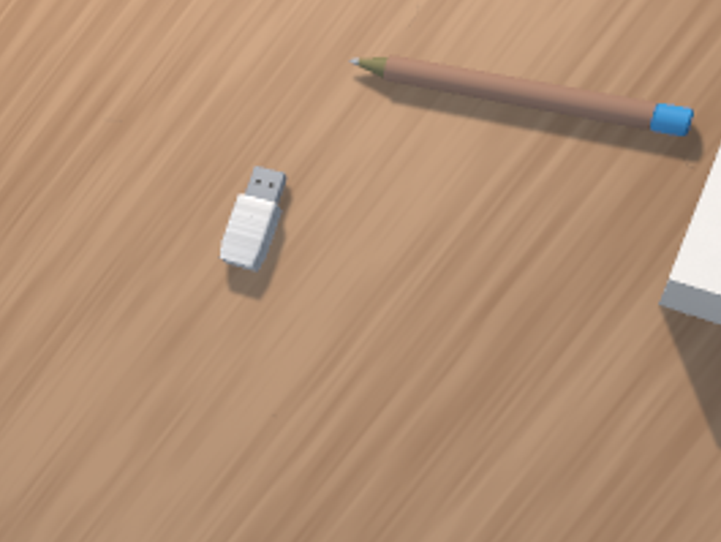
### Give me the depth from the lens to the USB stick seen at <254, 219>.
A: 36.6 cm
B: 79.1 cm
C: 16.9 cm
A

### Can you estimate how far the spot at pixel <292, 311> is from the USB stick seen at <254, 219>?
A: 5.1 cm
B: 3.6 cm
B

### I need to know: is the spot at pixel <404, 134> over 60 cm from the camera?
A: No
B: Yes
A

